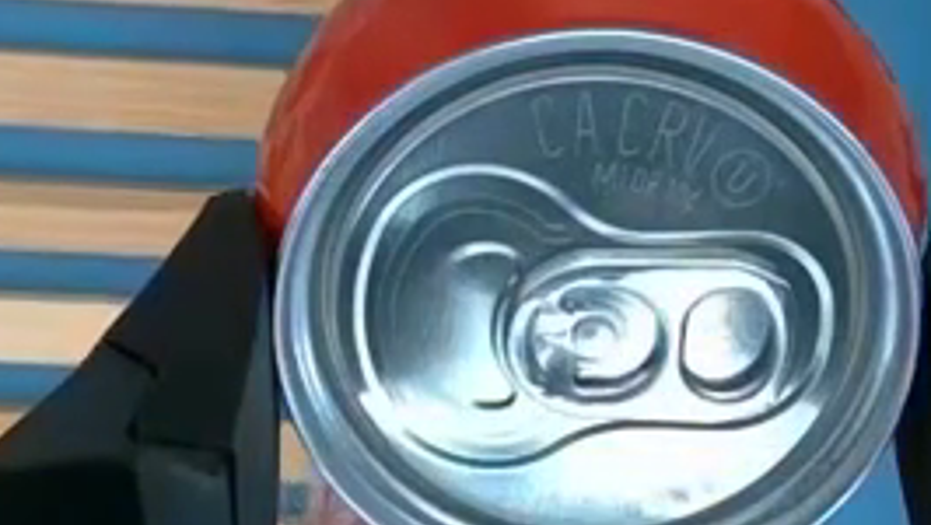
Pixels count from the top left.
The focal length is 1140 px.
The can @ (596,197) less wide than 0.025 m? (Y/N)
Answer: N.
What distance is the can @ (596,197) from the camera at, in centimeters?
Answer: 9.2 cm.
